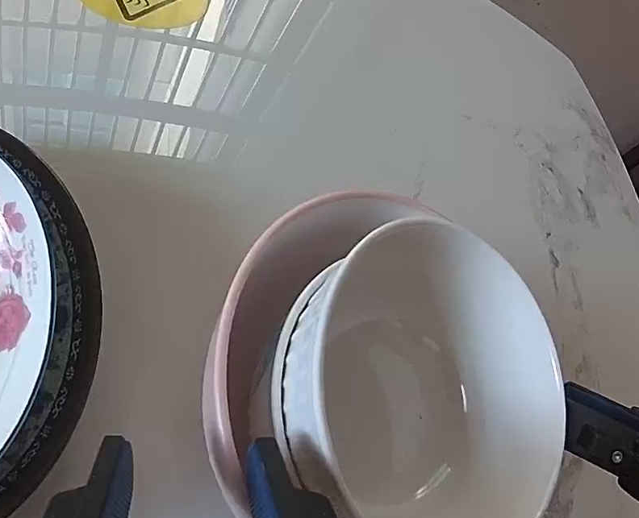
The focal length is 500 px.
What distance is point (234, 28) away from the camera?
1.051 ft

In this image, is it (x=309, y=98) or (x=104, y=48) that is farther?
(x=309, y=98)

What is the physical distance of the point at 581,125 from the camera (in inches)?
23.42

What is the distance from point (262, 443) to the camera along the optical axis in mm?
108

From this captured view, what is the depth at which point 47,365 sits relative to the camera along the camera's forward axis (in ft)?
0.454

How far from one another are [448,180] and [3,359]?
30.7 cm

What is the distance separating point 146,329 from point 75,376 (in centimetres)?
4.9

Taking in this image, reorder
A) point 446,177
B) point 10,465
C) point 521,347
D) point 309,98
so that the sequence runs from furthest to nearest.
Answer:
point 446,177, point 309,98, point 521,347, point 10,465

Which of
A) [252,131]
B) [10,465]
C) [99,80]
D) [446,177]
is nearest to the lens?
[10,465]

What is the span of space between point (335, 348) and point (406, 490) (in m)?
0.059

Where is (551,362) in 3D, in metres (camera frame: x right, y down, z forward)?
(0.090, 0.035, 0.170)

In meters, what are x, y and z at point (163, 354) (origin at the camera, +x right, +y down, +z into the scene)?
(-0.064, 0.040, 0.196)

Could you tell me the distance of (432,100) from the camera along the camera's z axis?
39.8 centimetres

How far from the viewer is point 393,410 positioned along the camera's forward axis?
17.2 cm

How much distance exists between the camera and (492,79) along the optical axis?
0.493 m

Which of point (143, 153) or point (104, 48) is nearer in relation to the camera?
point (143, 153)

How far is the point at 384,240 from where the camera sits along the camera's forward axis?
5.87 inches

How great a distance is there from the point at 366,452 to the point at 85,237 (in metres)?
0.130

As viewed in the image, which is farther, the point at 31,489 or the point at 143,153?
the point at 143,153

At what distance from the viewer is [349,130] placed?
1.055 feet

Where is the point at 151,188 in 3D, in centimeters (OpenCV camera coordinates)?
(-8.0, -3.5, 22.8)

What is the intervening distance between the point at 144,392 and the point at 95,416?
2.3cm

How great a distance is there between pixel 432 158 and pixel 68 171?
0.250 meters
